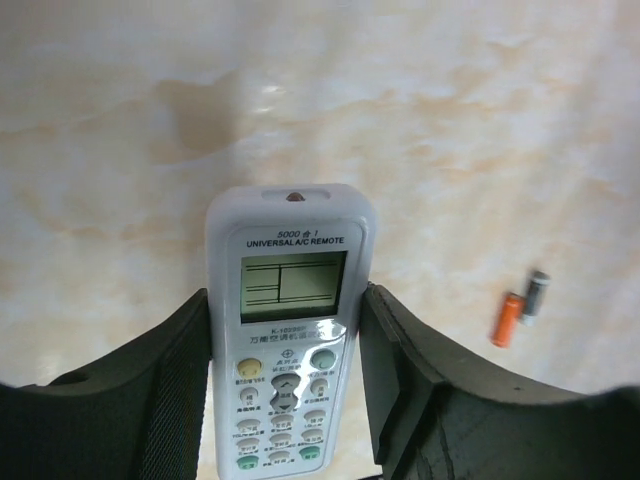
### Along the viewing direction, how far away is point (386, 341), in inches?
~3.8 inches.

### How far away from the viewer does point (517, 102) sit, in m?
~0.227 metres.

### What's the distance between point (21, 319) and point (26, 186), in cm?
~5.3 centimetres.

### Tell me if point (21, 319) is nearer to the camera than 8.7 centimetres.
Nope.

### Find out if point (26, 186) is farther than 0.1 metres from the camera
Yep.

